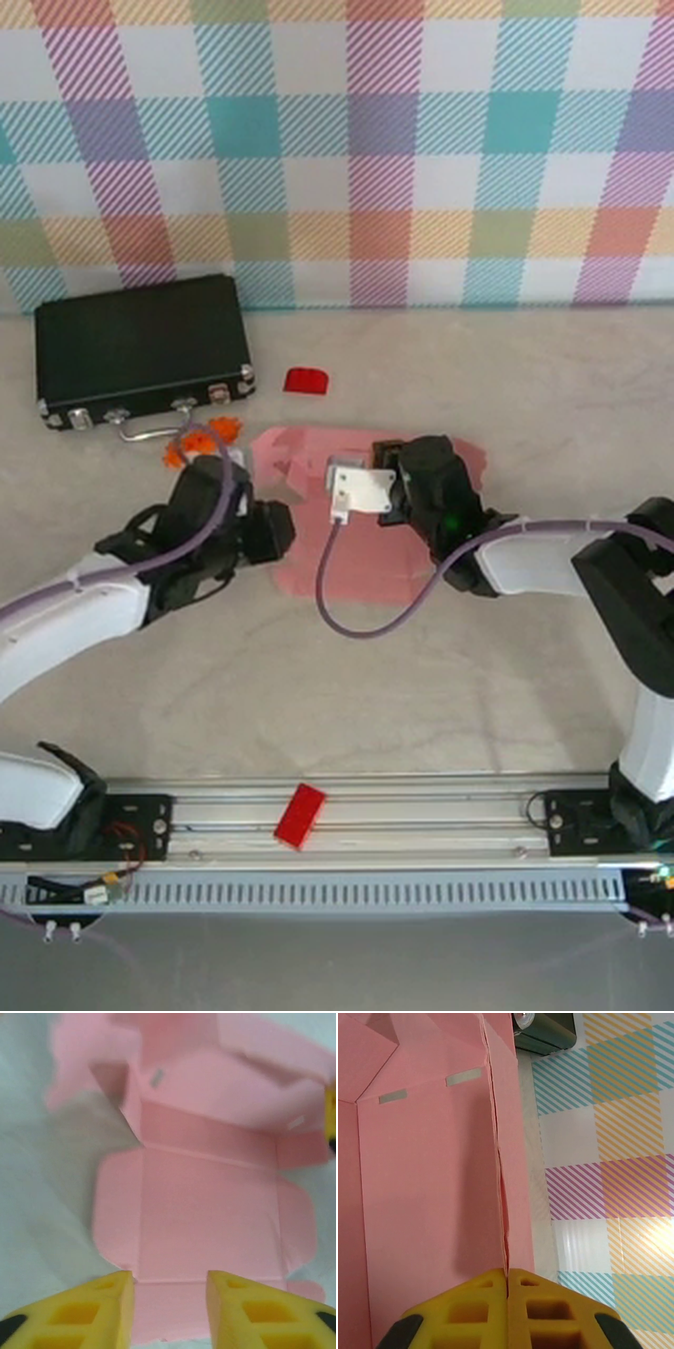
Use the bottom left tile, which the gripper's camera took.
Going 11 inches along the direction the fingers point: short of the pale pink die-cut card box @ column 206, row 1215 still?
Options: No | Yes
No
Does the ray from the fingers go within 1 inch of the pale pink die-cut card box @ column 206, row 1215?
Options: Yes | No
No
